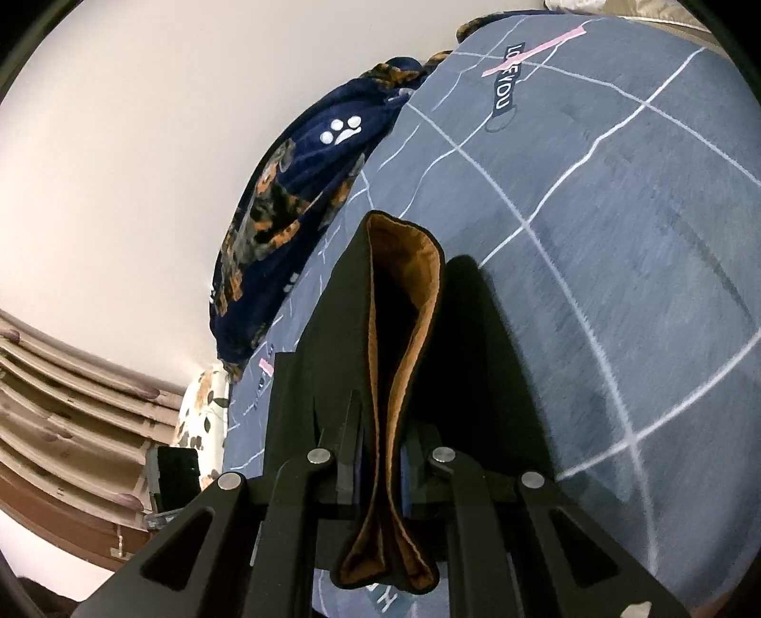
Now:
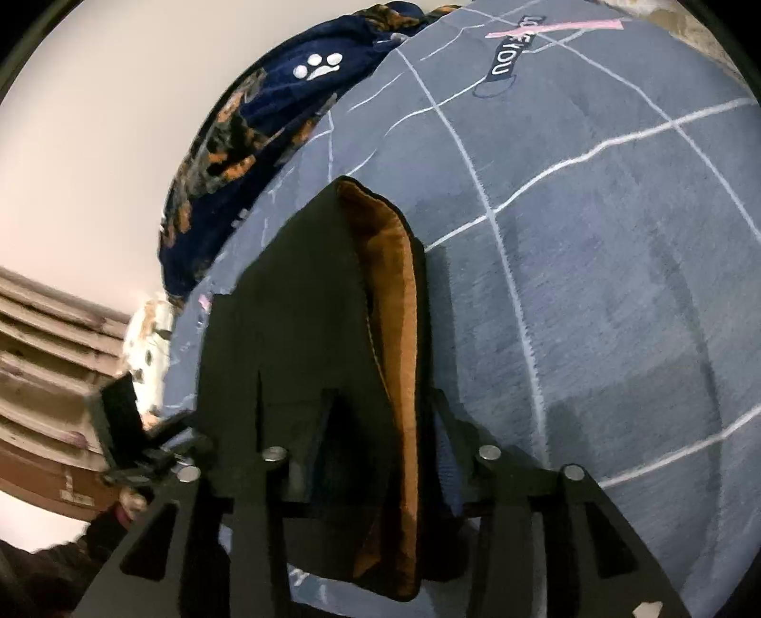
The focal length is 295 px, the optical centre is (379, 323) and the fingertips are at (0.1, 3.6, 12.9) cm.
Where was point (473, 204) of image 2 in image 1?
[509, 220]
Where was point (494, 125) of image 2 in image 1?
[509, 151]
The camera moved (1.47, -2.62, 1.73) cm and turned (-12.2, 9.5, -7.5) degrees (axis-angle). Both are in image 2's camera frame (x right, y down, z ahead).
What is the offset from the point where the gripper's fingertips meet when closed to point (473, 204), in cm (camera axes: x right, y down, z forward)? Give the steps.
Match in image 1: (509, 220)
Lens distortion: significant, but it mostly cancels in the depth
With the camera's turn undone = (509, 220) rotated by (12.2, -9.5, 7.5) degrees = (480, 168)
Disparity in y = 168 − 204 = -36 px
Pixels from centre = 168 − 323 = -155 px
Depth = (focal length × move down − pixels from centre × move ahead) / disparity = (295 × (-2.62) − (-155) × 1.73) / (-36) = (-772.9 − (-268.15)) / (-36) = -504.75 / (-36) = 14.0 cm
Right of the camera ≈ 5.0 cm
Down from the camera ≈ -6.3 cm
Offset = (right, down, depth) − fingertips = (5.0, -6.3, 14.0) − (0.1, 3.6, 12.9) = (4.9, -9.9, 1.1) cm
If I closed now, would that point be between the fingertips? no
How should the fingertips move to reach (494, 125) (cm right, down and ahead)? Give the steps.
Match in image 1: (509, 151)
Lens distortion: too large to triangulate
Depth ≈ 13.9 cm
Right of the camera ≈ 7.0 cm
Down from the camera ≈ -12.1 cm
Offset = (right, down, depth) − fingertips = (7.0, -12.1, 13.9) − (0.1, 3.6, 12.9) = (6.9, -15.7, 1.0) cm
If I closed now, would that point be between the fingertips? no
